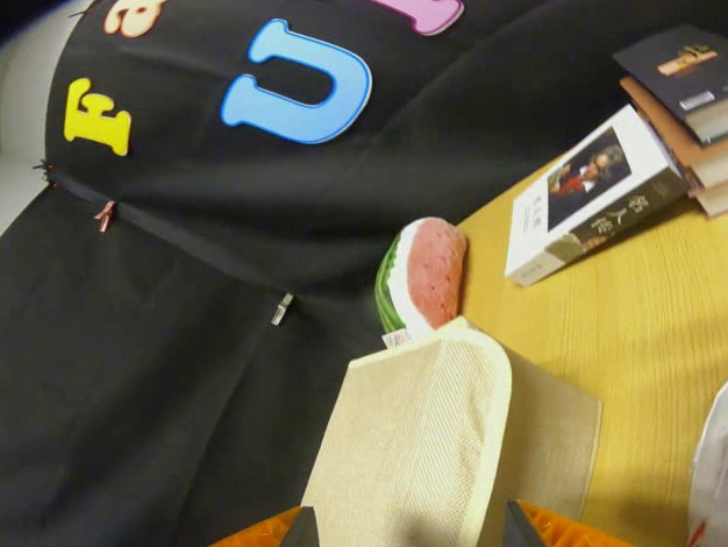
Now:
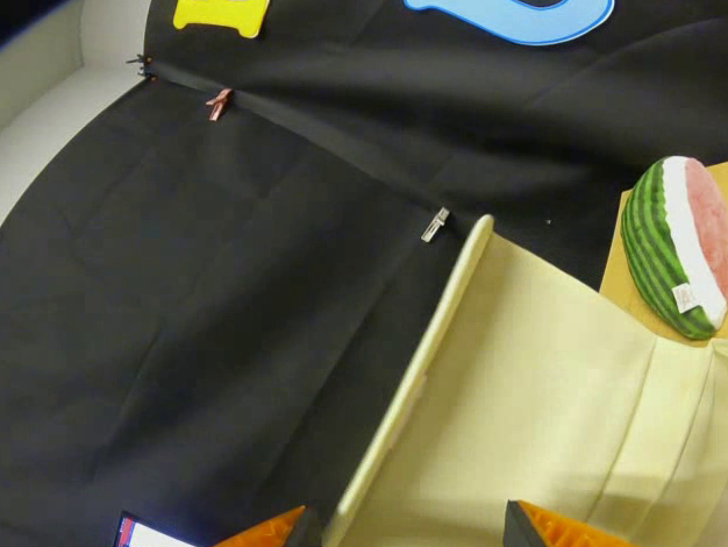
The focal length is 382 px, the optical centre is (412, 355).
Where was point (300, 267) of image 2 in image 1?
[177, 354]
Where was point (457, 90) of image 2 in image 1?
[271, 195]
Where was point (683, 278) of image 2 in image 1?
[401, 325]
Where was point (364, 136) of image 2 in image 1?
[217, 239]
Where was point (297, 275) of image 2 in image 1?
[175, 361]
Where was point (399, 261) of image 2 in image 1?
[255, 343]
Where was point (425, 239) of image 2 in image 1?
[274, 322]
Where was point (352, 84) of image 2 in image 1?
[199, 198]
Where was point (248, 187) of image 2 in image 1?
[133, 291]
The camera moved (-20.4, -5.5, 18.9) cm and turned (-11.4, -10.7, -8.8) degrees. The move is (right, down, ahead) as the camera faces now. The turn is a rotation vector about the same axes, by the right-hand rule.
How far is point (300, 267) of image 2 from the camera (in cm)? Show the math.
Same point in image 1: (177, 354)
Lens distortion: too large to triangulate
Depth by eye ~ 81.7 cm
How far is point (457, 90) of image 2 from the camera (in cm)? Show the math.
Same point in image 1: (271, 195)
Lens distortion: too large to triangulate
Depth by eye ~ 56.9 cm
